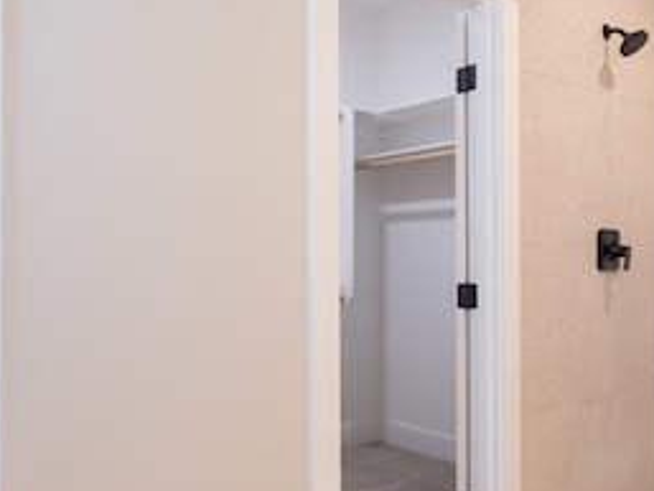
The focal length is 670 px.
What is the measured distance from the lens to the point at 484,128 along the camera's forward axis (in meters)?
2.31

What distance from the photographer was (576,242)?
101 inches

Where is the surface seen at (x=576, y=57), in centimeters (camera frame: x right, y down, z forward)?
(95, -72, 257)

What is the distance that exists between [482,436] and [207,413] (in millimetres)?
1122

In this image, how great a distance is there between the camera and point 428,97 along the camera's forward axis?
12.9ft

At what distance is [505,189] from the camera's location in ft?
7.51

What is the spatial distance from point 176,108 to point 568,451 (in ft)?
6.35

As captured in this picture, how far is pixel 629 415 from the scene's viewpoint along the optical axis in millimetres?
2798

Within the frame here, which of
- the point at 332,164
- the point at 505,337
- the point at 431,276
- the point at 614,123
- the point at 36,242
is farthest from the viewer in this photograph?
the point at 431,276

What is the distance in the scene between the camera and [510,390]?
2.29 meters

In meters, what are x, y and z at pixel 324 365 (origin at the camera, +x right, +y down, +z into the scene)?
(-0.01, 0.32, 1.80)

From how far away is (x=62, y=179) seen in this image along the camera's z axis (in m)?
1.41

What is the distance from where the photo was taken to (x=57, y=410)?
4.56 feet

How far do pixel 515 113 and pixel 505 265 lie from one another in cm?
53

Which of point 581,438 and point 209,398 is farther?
point 581,438

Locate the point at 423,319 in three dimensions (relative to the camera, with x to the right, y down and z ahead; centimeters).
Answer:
(58, 45, 405)

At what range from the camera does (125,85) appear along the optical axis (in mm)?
1492

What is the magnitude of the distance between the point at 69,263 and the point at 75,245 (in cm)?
4

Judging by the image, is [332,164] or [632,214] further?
[632,214]

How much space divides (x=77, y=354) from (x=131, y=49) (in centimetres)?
69

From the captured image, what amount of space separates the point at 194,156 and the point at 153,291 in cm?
33

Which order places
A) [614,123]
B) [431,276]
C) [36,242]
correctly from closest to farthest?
1. [36,242]
2. [614,123]
3. [431,276]

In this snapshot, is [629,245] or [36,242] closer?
[36,242]
